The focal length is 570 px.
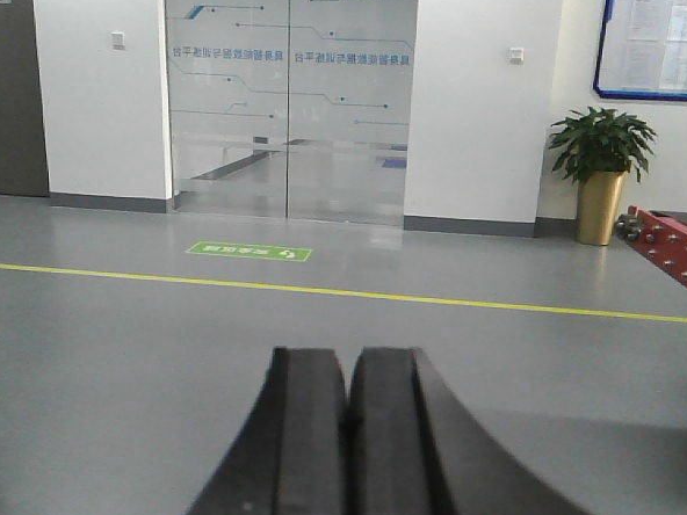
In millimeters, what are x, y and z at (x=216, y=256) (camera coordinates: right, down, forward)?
(-755, -2, 3406)

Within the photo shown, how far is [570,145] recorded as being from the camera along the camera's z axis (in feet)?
12.828

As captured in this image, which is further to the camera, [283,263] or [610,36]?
[610,36]

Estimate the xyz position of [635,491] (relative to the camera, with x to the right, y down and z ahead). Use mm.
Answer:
(781, 626, 1557)

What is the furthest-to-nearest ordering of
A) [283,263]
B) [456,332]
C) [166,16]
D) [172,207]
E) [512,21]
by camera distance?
[172,207], [166,16], [512,21], [283,263], [456,332]

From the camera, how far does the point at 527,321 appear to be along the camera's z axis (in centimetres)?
265.1

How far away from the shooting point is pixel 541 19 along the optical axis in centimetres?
377.9

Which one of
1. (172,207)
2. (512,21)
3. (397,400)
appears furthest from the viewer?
(172,207)

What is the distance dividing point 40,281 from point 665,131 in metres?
4.126

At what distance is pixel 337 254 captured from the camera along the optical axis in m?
3.551

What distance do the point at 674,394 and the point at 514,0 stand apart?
2796 mm

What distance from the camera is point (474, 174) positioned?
160.78 inches

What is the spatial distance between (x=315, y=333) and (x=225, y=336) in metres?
0.369

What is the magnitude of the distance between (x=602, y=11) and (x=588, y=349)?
270.5cm

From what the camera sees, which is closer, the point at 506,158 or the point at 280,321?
the point at 280,321

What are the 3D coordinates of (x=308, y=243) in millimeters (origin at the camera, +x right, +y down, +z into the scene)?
(-234, -95, 3781)

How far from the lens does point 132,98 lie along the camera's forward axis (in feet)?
13.854

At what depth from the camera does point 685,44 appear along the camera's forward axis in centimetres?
388.8

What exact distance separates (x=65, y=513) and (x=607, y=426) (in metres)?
1.575

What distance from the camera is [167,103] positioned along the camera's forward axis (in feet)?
14.017

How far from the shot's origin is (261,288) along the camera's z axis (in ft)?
9.610

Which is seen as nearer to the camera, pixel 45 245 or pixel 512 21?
pixel 45 245

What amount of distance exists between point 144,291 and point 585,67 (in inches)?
130.79
